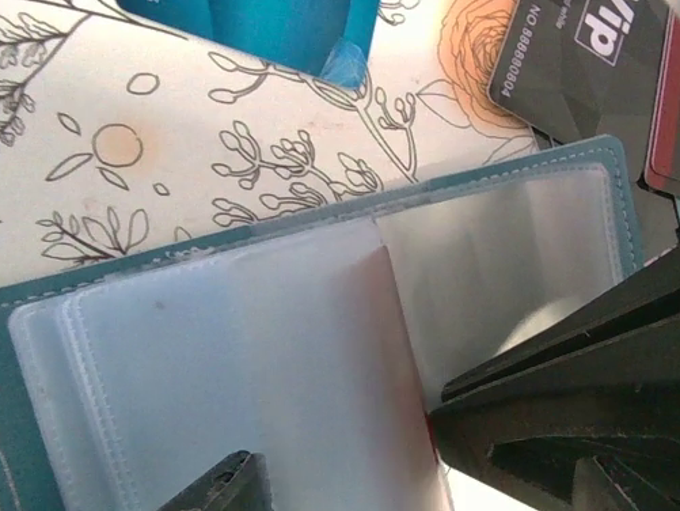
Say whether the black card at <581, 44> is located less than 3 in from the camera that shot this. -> no
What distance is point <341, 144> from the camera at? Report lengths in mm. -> 139
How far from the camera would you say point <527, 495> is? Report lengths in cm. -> 12.2
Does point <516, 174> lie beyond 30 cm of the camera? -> no
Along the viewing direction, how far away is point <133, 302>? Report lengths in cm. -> 11.7
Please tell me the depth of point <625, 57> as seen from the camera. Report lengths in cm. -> 16.0
